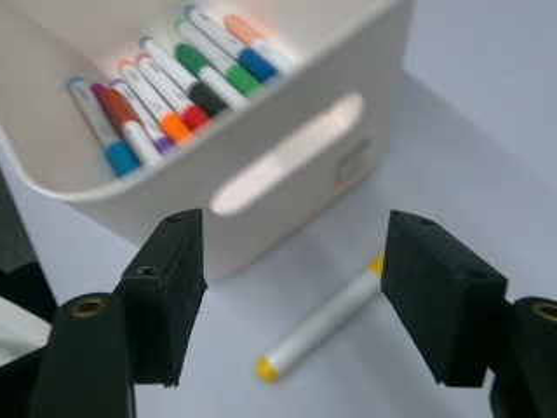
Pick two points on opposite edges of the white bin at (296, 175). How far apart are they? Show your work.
Actual span ≈ 18.4 cm
Edge pixels: (0, 139), (383, 139)
Span in pixels = 383 − 0 = 383 px
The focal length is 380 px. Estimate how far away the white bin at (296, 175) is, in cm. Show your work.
Distance = focal length × actual span ÷ span in pixels = 380 × 18.4 ÷ 383 = 18.3 cm
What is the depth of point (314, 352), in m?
0.22
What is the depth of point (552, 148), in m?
0.25
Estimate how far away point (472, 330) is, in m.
0.07
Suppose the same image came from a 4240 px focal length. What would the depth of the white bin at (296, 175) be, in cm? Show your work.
Distance = focal length × actual span ÷ span in pixels = 4240 × 18.4 ÷ 383 = 203.7 cm
